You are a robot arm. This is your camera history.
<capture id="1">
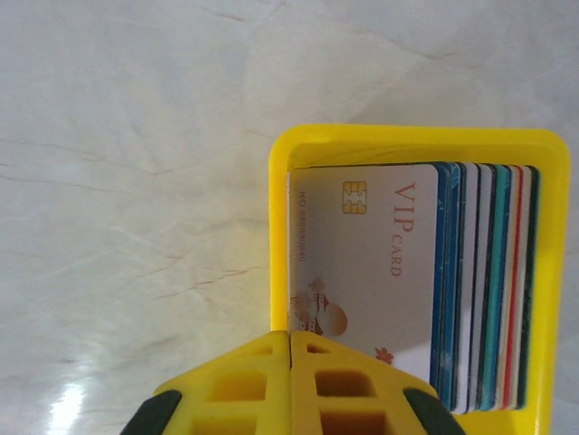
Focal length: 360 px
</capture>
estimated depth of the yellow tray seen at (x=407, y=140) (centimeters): 11.4
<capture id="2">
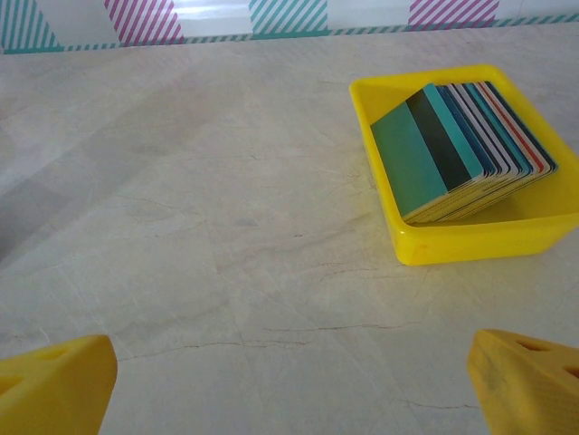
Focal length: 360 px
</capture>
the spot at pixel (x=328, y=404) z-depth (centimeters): 15.0
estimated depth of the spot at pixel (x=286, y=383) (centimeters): 15.7
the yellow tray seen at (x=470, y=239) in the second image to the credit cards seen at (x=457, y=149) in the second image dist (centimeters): 5.2
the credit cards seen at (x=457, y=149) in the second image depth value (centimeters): 18.9
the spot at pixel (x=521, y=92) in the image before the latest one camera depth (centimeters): 15.1
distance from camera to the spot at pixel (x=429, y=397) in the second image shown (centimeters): 14.8
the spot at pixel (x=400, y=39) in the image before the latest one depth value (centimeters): 14.3
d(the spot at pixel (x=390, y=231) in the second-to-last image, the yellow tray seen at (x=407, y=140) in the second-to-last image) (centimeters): 3.1
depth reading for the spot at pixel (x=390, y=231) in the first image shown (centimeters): 10.4
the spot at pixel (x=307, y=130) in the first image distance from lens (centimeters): 10.8
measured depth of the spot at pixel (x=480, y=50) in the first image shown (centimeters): 14.8
